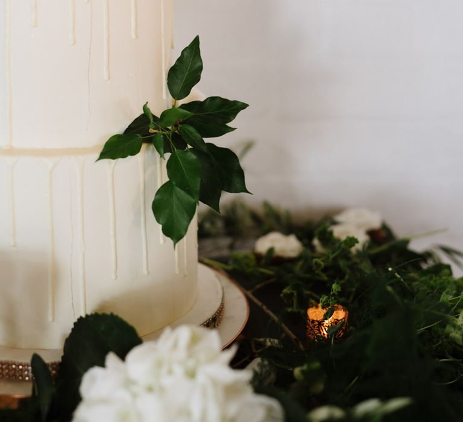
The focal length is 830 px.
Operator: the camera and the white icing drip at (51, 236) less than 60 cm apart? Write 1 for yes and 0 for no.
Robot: 0
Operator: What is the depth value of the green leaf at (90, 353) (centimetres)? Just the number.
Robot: 71.7
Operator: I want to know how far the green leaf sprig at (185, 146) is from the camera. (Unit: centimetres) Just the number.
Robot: 76.1
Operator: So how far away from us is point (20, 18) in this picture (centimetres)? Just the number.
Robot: 72.0
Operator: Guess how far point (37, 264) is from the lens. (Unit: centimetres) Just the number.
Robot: 75.7
